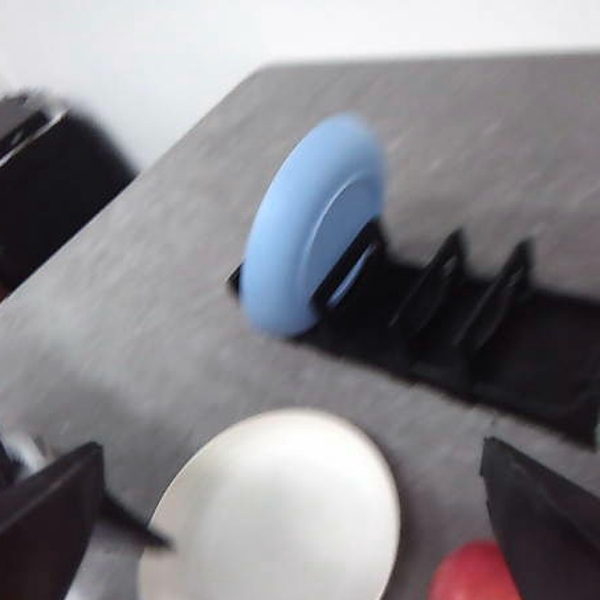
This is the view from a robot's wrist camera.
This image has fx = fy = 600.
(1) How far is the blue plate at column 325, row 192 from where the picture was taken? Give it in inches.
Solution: About 17.3 inches.
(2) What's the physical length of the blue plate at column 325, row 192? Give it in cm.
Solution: I make the blue plate at column 325, row 192 about 17.9 centimeters.
